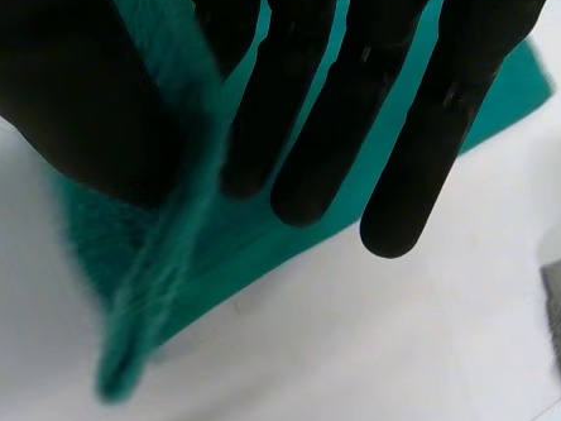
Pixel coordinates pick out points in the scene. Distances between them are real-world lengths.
Going straight from the point at column 315, row 297 to the point at column 369, row 154 covers 7.2 cm.
The point at column 369, row 154 is at a depth of 24.1 cm.
The real-world distance between the point at column 411, row 257 and the point at column 317, row 235 is approximately 5.2 cm.
